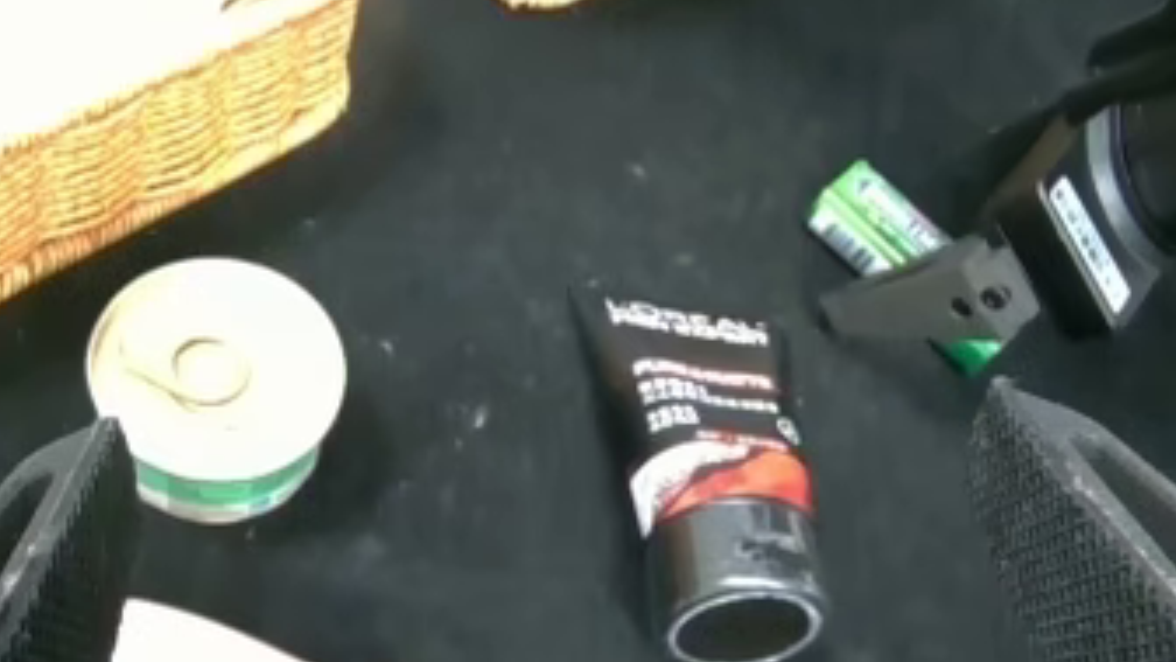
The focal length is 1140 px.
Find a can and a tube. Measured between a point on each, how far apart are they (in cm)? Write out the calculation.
Can: at (215, 348), depth ≈ 29.6 cm
Tube: at (687, 366), depth ≈ 34.2 cm
Offset in the image plane ≈ 13.3 cm
Depth offset = 34.2 - 29.6 = 4.6 cm
Distance = sqrt(offset in the image plane^2 + depth offset^2) = sqrt(13.3^2 + 4.6^2) = 14.1 cm
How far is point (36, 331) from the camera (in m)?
0.33
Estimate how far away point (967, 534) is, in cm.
36.8
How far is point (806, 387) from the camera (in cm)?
37.8
